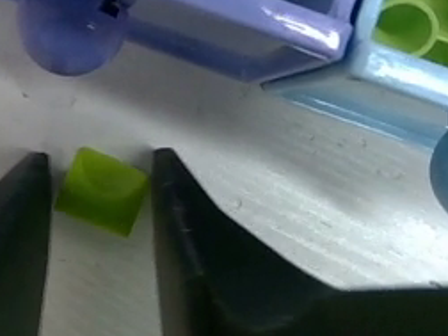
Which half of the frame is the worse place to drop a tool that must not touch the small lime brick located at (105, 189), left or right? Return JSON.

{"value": "left"}

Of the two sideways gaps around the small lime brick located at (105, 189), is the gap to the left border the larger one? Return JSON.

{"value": "no"}

